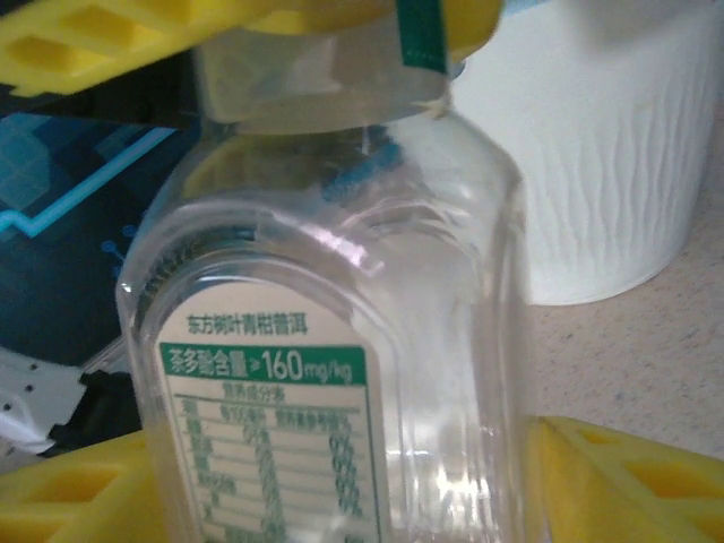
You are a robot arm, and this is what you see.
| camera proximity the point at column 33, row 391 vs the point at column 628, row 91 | point at column 628, row 91 |
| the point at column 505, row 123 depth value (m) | 0.258 |
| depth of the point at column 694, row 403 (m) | 0.309 |
